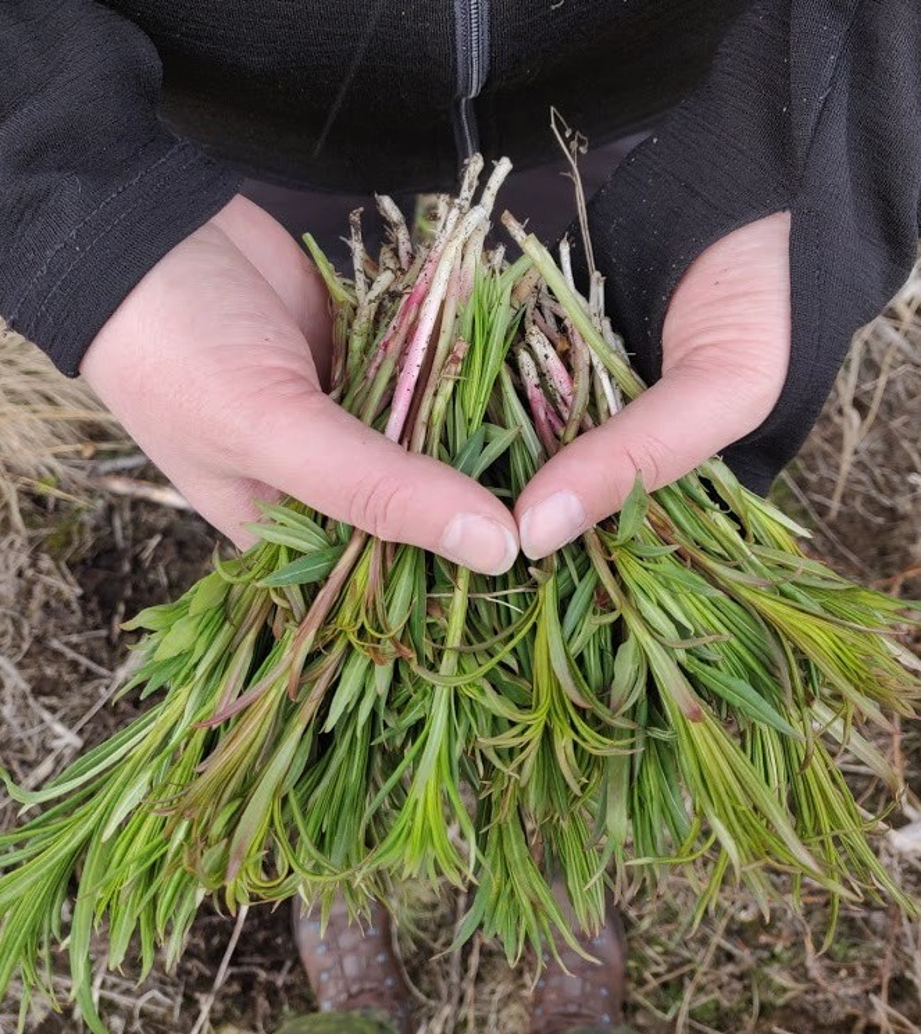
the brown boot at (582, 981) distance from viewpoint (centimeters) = 129.3
